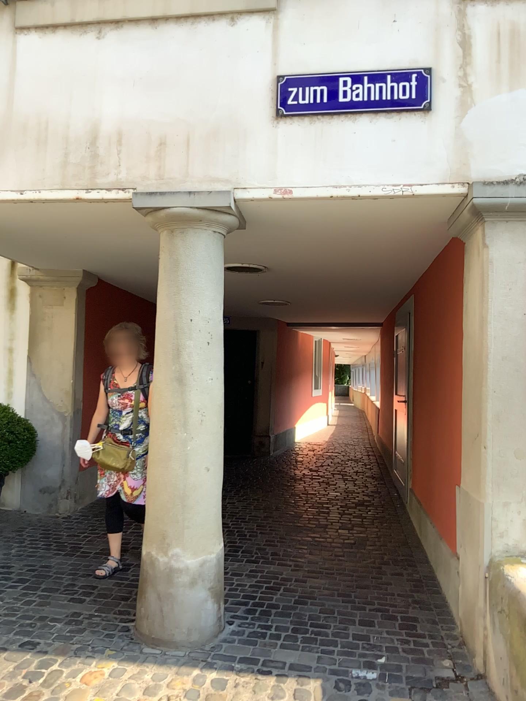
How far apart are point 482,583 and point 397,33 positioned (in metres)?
2.62

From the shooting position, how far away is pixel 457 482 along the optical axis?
3139 millimetres

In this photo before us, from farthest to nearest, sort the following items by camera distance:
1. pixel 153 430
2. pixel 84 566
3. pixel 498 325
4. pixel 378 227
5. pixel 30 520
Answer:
pixel 30 520 → pixel 84 566 → pixel 378 227 → pixel 153 430 → pixel 498 325

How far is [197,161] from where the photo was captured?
296cm

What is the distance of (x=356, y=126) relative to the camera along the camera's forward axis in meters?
2.85

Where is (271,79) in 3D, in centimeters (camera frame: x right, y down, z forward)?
(4, -134, 292)

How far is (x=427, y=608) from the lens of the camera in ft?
11.1

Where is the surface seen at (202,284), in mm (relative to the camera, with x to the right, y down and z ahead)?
(-309, -321, 2961)

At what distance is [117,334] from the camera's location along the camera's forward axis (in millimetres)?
3883

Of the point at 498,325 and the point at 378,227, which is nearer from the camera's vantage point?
the point at 498,325

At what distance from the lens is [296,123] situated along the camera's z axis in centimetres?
289

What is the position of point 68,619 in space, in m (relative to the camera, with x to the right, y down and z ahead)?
(-1.03, 1.42, 3.09)

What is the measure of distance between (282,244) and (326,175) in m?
1.00

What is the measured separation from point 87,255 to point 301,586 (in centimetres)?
270

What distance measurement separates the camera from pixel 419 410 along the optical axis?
16.2 feet

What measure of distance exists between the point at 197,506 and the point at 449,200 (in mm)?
1942

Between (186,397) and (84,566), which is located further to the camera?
(84,566)

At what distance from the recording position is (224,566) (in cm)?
391

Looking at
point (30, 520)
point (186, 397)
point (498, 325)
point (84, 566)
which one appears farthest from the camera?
point (30, 520)

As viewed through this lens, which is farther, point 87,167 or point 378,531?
point 378,531

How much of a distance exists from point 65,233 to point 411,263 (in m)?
2.43

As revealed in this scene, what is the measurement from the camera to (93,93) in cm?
306

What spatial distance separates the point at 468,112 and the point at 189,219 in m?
1.44
